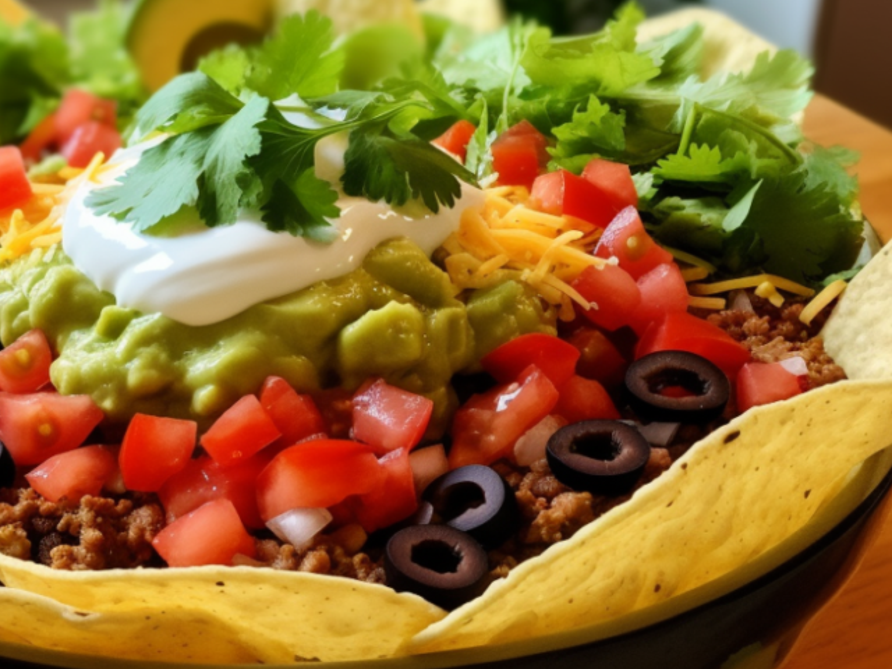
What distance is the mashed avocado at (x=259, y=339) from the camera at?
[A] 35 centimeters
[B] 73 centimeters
[A]
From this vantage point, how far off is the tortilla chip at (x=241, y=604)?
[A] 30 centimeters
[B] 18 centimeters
[A]
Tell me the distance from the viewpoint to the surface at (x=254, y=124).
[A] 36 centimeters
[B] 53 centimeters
[A]
